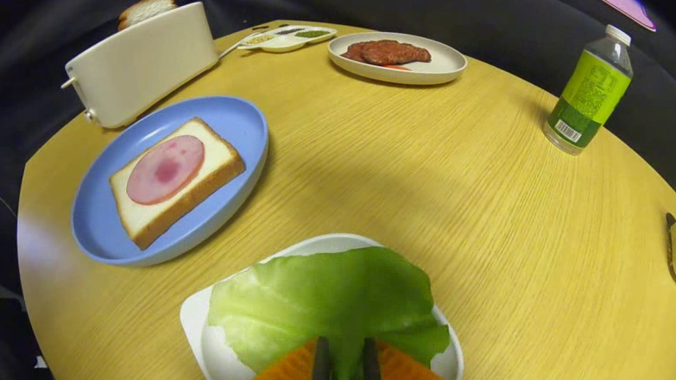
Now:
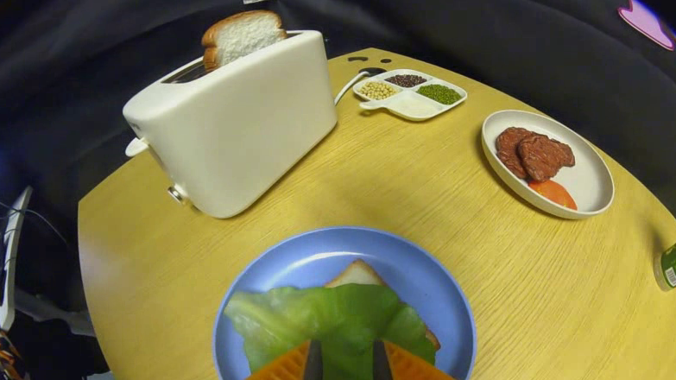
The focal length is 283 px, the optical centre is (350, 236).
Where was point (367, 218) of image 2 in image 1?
hidden
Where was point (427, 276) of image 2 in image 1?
[242, 123]
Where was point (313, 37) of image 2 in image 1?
[193, 4]
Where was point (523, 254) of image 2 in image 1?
[352, 111]
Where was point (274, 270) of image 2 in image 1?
[138, 146]
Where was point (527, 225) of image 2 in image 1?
[362, 95]
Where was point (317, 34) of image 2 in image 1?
[196, 2]
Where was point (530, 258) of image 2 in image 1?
[360, 113]
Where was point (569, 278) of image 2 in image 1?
[410, 125]
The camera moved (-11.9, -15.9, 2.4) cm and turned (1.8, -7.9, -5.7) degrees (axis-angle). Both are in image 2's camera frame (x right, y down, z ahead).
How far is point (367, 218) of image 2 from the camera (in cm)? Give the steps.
Match in image 1: hidden, so can't triangulate
Estimated depth ≈ 28.6 cm
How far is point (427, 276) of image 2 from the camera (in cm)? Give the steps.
Match in image 1: (242, 123)
Lens distortion: too large to triangulate
Estimated depth ≈ 22.3 cm
